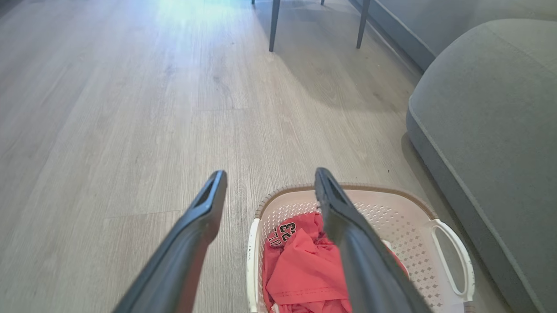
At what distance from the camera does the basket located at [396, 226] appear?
41.1cm
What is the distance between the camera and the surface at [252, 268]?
28.3cm
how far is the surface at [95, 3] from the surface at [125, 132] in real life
96.5cm
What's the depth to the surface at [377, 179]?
56.8cm
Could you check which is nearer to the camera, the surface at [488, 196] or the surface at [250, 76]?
the surface at [488, 196]
